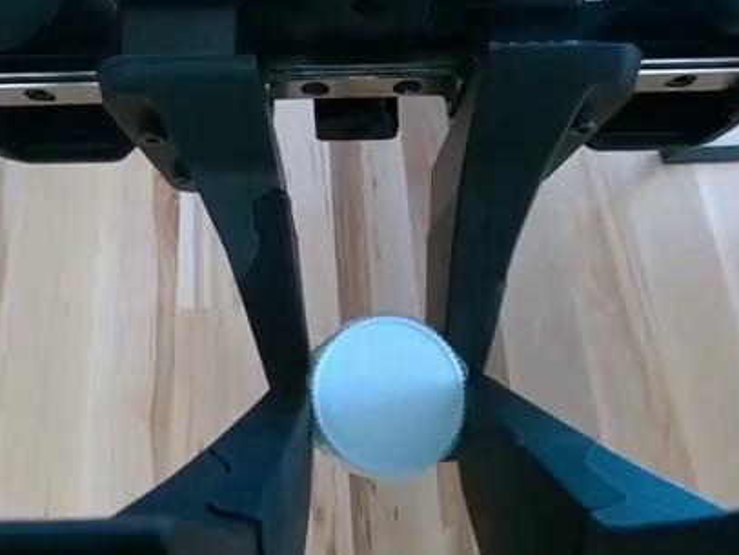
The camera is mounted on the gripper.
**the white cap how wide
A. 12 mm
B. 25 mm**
B.

